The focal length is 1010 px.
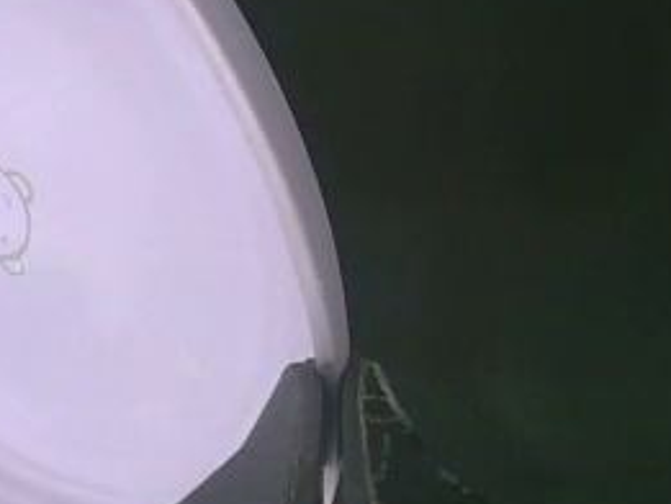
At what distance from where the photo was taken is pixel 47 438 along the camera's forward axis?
8.89 inches

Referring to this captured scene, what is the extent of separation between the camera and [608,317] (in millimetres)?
289

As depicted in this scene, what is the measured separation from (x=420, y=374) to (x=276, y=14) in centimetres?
13.3

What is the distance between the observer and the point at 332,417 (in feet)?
0.413

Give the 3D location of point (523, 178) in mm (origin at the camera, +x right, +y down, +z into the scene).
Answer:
(56, -22, 300)

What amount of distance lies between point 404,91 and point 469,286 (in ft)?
0.215

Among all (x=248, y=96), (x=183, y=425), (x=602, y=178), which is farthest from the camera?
(x=602, y=178)

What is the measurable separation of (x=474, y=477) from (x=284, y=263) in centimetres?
19.2

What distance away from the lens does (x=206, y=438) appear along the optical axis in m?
0.192

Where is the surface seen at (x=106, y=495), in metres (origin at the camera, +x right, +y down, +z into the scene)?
(-0.050, 0.053, 0.219)

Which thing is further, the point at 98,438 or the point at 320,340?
the point at 98,438

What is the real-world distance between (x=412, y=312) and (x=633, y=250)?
3.12 inches

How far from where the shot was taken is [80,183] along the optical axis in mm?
181

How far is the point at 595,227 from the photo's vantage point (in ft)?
0.945

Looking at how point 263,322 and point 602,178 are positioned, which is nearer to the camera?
point 263,322

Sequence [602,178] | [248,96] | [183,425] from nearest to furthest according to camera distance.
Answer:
[248,96], [183,425], [602,178]

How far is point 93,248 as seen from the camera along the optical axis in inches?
7.42

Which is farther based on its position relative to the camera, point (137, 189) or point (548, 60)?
point (548, 60)

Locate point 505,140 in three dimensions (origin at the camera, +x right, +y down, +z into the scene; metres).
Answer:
(0.051, -0.033, 0.301)

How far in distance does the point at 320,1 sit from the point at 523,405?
0.148 metres

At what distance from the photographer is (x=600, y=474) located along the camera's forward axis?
0.298 meters

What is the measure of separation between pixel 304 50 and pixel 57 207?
6.73 inches

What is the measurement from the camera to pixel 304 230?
0.442 feet
